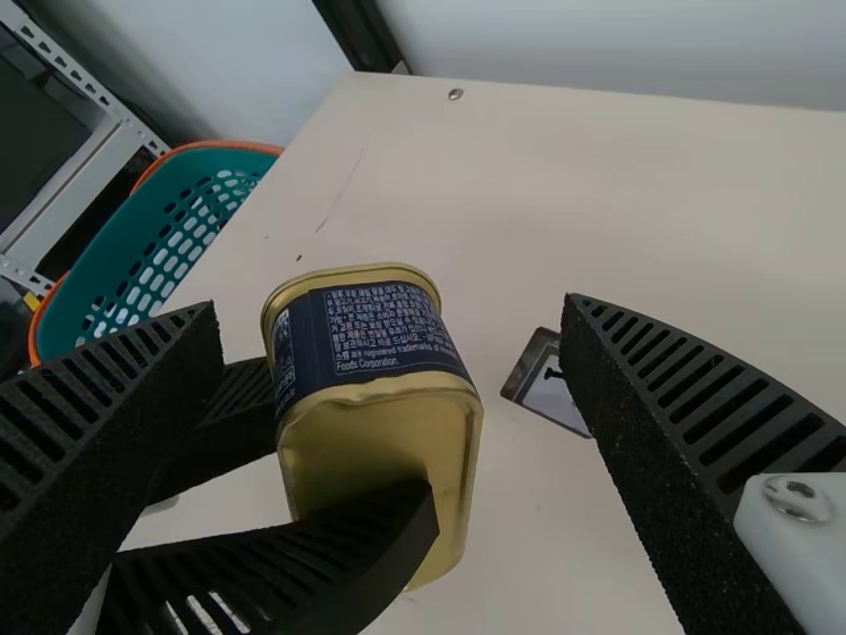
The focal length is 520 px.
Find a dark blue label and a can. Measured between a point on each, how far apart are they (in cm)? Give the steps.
Dark blue label: at (353, 334), depth: about 13.3 cm
Can: at (380, 406), depth: about 12.2 cm
Difference in the image plane: about 1.8 cm
Depth difference = 13.3 - 12.2 = 1.1 cm
Total distance = sqrt(difference in the image plane^2 + depth difference^2) = sqrt(1.8^2 + 1.1^2) = 2.1 cm
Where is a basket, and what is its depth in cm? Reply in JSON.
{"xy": [160, 232], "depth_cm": 76.3}
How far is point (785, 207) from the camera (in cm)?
29.8
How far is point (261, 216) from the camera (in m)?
0.53
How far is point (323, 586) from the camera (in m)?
0.11
